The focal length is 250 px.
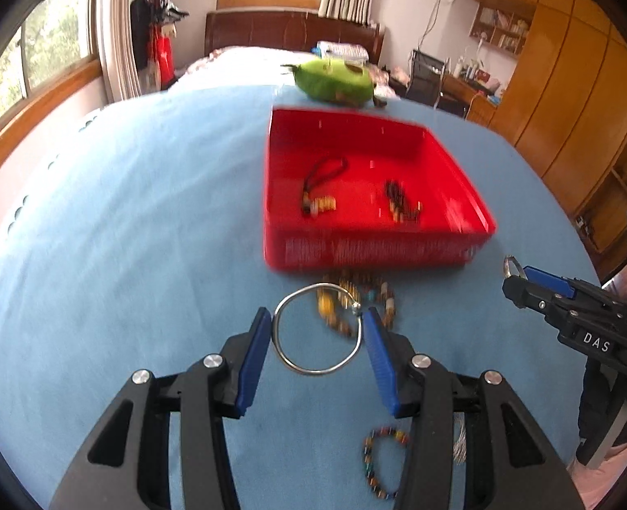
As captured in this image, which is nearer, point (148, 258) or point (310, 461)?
point (310, 461)

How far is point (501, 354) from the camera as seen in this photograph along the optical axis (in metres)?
0.215

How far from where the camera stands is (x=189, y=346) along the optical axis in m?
0.186

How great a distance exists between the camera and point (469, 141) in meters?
0.527

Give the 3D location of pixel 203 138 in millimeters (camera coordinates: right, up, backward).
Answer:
(-185, 194, -359)

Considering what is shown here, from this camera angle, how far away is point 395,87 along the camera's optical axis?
201.1 centimetres

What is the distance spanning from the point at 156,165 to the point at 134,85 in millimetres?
1823

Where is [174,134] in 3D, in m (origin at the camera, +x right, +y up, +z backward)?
(-0.250, 0.215, -0.363)

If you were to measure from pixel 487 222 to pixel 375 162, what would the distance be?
203mm

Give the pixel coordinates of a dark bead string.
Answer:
(400, 200)

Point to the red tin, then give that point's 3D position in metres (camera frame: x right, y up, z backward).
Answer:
[373,198], at (0.080, 0.075, -0.322)

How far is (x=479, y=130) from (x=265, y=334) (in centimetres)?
89.3

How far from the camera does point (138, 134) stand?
362mm

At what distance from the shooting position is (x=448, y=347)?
21.6cm

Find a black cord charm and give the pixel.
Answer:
(306, 202)

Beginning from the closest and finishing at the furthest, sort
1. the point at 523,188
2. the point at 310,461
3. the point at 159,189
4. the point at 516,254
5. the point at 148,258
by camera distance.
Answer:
the point at 310,461 → the point at 148,258 → the point at 159,189 → the point at 516,254 → the point at 523,188

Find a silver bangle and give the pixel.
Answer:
(316, 329)

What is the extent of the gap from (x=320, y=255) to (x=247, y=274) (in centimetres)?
7.2

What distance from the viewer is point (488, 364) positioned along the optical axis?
8.19 inches

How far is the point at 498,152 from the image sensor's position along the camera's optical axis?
0.552 metres

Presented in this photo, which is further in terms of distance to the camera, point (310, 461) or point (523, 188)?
point (523, 188)

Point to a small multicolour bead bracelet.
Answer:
(384, 464)
